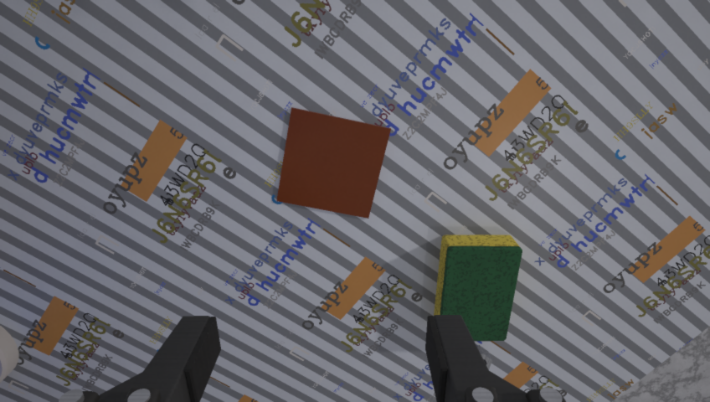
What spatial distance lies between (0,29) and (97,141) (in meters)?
0.107

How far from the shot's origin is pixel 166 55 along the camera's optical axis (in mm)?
346

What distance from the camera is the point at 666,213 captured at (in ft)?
1.349

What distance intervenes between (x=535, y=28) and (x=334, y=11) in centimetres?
16.4

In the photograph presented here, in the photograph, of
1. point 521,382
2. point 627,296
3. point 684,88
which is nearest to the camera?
point 684,88

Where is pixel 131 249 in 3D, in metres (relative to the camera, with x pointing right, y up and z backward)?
(-0.218, -0.047, -0.412)

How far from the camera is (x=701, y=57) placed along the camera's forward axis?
357 millimetres

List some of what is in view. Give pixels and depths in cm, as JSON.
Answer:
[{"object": "sponge", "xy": [478, 282], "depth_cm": 40.1}, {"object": "tile", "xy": [331, 162], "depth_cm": 38.1}]

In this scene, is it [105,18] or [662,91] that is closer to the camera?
[105,18]

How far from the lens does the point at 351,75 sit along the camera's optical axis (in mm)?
356

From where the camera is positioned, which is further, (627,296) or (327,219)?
(627,296)

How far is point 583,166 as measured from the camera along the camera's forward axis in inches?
15.39

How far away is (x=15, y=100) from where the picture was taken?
357 mm

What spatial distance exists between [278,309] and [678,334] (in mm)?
440

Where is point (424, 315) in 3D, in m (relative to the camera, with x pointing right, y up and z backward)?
(0.074, -0.122, -0.450)

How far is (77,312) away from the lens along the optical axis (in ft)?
1.439

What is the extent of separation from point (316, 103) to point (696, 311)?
1.507 ft

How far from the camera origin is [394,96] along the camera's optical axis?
0.363 metres
